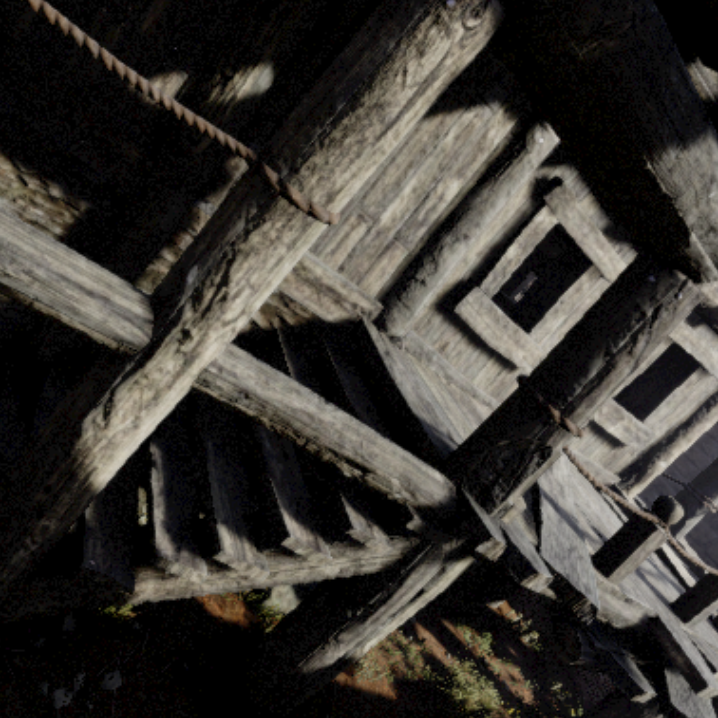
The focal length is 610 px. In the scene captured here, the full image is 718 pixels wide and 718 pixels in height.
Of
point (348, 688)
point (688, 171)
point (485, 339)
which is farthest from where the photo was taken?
point (485, 339)

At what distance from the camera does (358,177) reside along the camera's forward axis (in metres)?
2.56

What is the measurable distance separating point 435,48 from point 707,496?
30.7 feet

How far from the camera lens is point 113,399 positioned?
8.76 ft

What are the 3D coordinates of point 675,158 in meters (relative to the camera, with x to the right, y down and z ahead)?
(1.45, -0.94, 3.12)

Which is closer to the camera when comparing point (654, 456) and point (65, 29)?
point (65, 29)

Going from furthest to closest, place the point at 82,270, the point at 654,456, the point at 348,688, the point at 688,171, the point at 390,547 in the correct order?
1. the point at 654,456
2. the point at 348,688
3. the point at 390,547
4. the point at 688,171
5. the point at 82,270

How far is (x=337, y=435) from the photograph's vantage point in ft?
10.9

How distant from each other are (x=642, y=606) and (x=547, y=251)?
659 cm

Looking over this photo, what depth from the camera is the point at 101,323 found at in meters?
2.49

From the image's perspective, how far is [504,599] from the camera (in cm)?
934

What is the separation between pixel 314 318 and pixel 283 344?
443 mm

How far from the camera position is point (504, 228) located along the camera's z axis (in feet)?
19.5

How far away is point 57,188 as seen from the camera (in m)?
4.14

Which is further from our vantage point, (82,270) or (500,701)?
(500,701)

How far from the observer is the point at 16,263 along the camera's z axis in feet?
7.30

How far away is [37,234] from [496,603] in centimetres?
875

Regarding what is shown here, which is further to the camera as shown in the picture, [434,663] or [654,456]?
[654,456]

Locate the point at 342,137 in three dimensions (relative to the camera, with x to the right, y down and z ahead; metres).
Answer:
(-0.08, -0.89, 2.44)

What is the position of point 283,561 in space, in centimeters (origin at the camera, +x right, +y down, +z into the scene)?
(-48, 124, 372)

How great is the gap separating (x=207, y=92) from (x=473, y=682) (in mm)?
6580

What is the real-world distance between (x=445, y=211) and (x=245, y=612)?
399 cm

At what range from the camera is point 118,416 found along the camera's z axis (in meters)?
2.70
